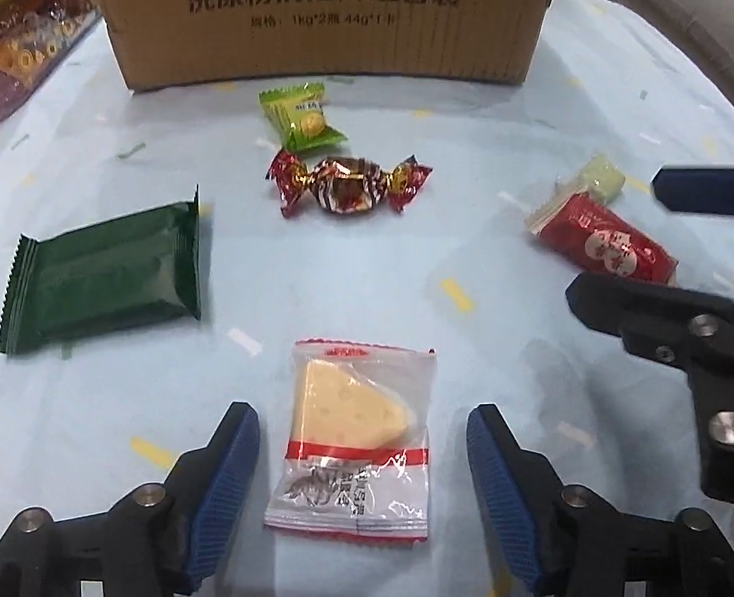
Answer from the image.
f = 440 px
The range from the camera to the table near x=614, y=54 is 25.5cm.
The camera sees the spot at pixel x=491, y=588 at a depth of 9.6cm.
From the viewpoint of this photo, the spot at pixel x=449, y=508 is 10.9cm away.
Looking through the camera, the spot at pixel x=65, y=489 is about 10.5cm away.
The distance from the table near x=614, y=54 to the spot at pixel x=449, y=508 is 33.0cm.
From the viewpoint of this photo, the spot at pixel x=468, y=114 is 19.6cm away.
